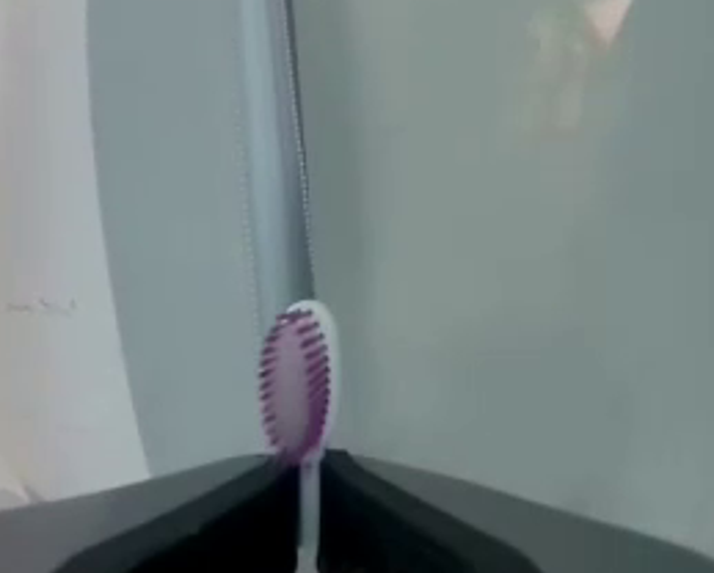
What distance separates the surface at (x=345, y=243) from the camera? Tell me briefly.
Answer: 0.308 m, roughly.
In the actual world, the surface at (x=345, y=243) is how far from the surface at (x=585, y=114)? Tell me briefly.
Answer: About 0.184 m apart.
Camera-to-surface at (x=17, y=453) range? Tell me briefly.
Answer: 0.314 m, roughly.
Give me the depth of the surface at (x=398, y=188). Tell me briefly.
Answer: I'd estimate 0.283 m.
For this photo, is the surface at (x=155, y=67) or the surface at (x=425, y=15) closer to the camera? Tell me briefly.
Answer: the surface at (x=155, y=67)
